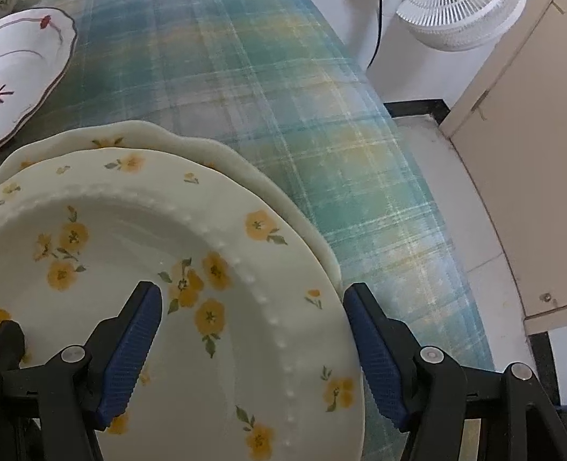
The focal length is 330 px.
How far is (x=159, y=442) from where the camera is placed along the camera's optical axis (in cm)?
11.4

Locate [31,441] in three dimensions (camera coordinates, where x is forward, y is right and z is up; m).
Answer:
(0.059, -0.069, -0.063)

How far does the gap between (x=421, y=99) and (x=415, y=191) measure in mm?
1118

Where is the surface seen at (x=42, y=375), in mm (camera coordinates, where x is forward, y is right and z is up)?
(60, -57, -37)

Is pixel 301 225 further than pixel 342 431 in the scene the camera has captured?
Yes

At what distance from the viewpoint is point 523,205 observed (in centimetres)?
91.2

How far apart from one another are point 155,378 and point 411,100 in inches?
48.76

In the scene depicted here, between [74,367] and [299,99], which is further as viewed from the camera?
[299,99]

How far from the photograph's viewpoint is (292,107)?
8.00 inches

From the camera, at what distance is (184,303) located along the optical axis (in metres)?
0.128

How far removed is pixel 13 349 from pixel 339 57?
0.907 ft

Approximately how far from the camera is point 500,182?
99.4 cm

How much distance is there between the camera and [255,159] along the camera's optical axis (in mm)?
186

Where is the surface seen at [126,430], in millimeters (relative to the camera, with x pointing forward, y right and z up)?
(114, -65, -89)

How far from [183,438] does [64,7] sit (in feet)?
1.213

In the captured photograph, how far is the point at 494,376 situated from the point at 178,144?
0.495ft

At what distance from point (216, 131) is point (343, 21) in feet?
2.211

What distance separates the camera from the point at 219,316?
0.122m

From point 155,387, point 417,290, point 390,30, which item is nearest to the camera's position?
point 155,387

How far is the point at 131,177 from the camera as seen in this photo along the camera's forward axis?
0.125m

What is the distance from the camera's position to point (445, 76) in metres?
0.992

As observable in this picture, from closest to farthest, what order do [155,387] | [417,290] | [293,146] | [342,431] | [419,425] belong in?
1. [419,425]
2. [342,431]
3. [155,387]
4. [417,290]
5. [293,146]

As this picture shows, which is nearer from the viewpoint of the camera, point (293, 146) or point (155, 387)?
point (155, 387)
